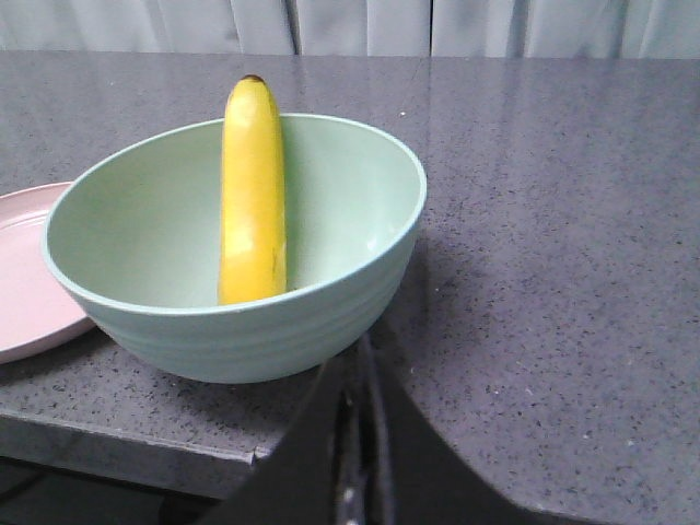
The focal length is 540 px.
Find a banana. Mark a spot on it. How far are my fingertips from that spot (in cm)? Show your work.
Where the fingertips would meet: pixel (360, 397), depth ≈ 11.7 cm
Banana: pixel (254, 240), depth ≈ 31.5 cm
Ahead = object depth - fingertip depth = 31.5 - 11.7 = 19.8 cm
Right of the fingertips ≈ -5.7 cm
Down from the fingertips ≈ -3.8 cm
Distance = √(ahead² + right² + down²) = √(19.8² + (-5.7)² + (-3.8)²) = 21.0 cm
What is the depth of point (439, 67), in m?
0.72
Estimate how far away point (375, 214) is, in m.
0.35
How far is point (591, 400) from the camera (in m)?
0.28
